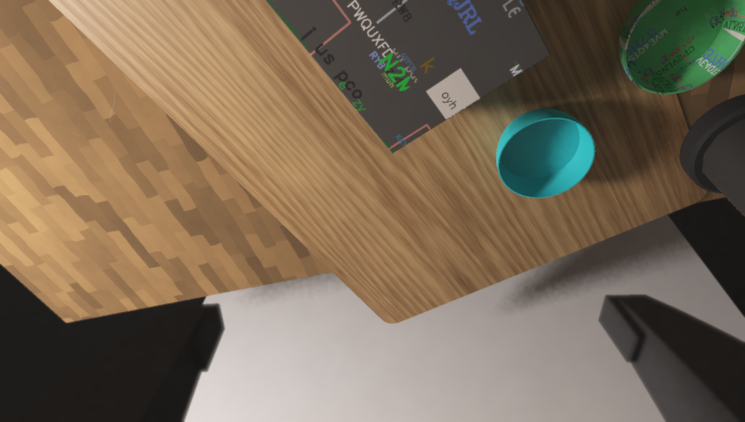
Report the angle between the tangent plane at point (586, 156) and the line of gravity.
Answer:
6 degrees
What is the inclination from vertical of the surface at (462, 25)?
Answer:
90 degrees
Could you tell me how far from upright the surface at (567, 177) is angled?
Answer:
9 degrees
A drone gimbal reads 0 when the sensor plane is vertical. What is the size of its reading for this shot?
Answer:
52 degrees
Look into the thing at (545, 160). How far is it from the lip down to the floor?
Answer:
25 mm
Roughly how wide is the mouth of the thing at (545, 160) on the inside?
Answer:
78 mm
